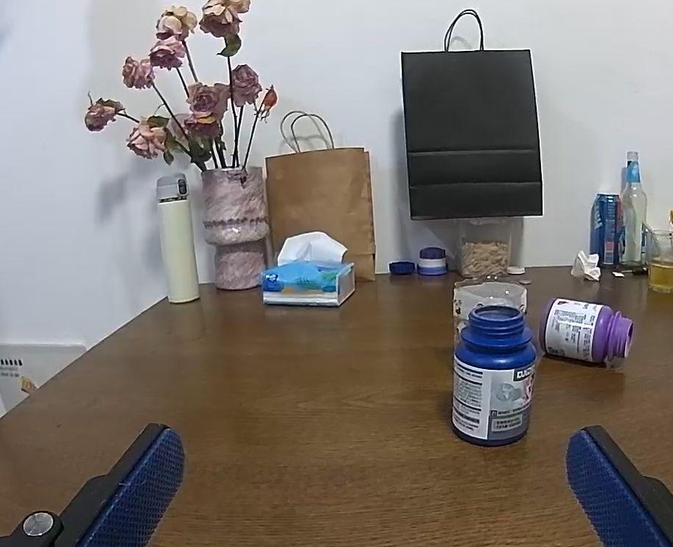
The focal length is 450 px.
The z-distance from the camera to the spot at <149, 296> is 39.8 in.
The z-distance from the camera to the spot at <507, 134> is 30.1 in.
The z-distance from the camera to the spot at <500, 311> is 12.8 in.
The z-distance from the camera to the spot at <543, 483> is 10.2 in.
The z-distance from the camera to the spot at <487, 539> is 8.6 in.
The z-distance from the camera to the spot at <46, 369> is 42.1 in.
